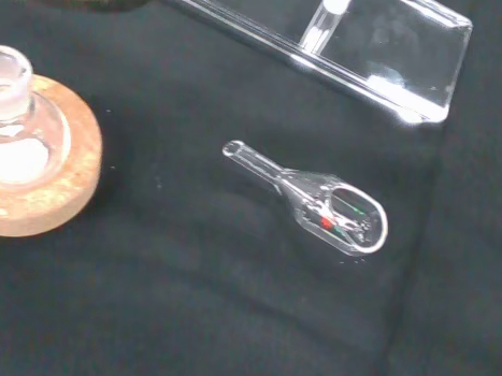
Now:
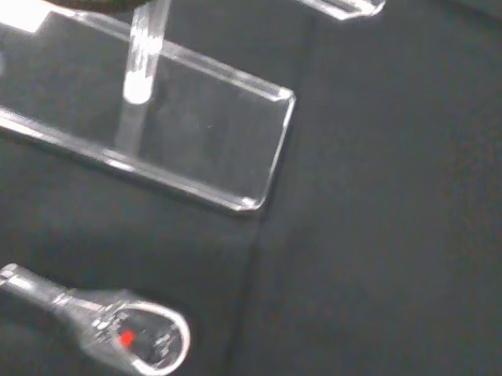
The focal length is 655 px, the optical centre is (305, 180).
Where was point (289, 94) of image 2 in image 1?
[466, 21]
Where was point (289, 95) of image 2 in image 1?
[466, 22]
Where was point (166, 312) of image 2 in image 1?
[370, 200]
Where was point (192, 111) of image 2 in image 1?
[381, 27]
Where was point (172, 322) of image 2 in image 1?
[374, 210]
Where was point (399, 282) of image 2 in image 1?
out of view
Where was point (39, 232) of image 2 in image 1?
[254, 117]
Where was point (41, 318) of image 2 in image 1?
[258, 191]
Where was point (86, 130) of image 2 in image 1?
[290, 33]
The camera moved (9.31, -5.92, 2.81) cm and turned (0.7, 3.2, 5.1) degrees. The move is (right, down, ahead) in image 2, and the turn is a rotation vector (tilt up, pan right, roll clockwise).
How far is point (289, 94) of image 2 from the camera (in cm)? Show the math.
Same point in image 1: (466, 21)
Lens distortion: small
With the camera's turn undone = (466, 21) rotated by (-0.7, -3.2, -5.1) degrees = (413, 19)
Disparity in x = 413 - 289 = 124 px
Pixels from centre = 413 - 305 = 108 px
Depth = (focal length × move right - pixels from centre × move ahead) / disparity = (655 × 9.31 - 108 × 2.81) / 124 = (6098.05 - 303.48) / 124 = 5794.57 / 124 = 46.7 cm
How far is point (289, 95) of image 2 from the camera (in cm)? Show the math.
Same point in image 1: (466, 22)
Lens distortion: small
With the camera's turn undone = (466, 22) rotated by (-0.7, -3.2, -5.1) degrees = (413, 20)
Disparity in x = 413 - 289 = 124 px
Pixels from centre = 413 - 305 = 108 px
Depth = (focal length × move right - pixels from centre × move ahead) / disparity = (655 × 9.31 - 108 × 2.81) / 124 = (6098.05 - 303.48) / 124 = 5794.57 / 124 = 46.7 cm
